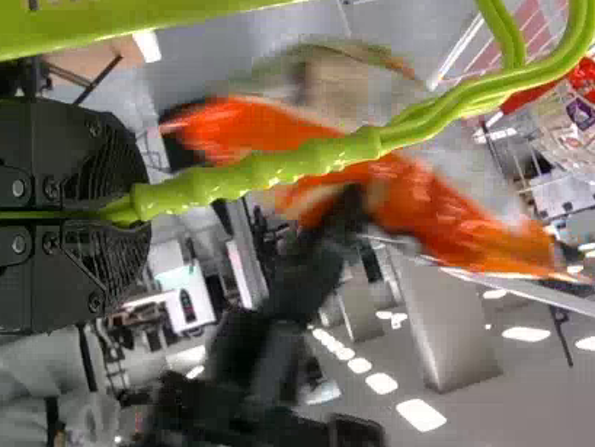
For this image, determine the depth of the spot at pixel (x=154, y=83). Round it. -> 8 ft.
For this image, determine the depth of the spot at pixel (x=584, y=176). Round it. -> 2 ft.
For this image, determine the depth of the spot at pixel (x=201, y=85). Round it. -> 8 ft.
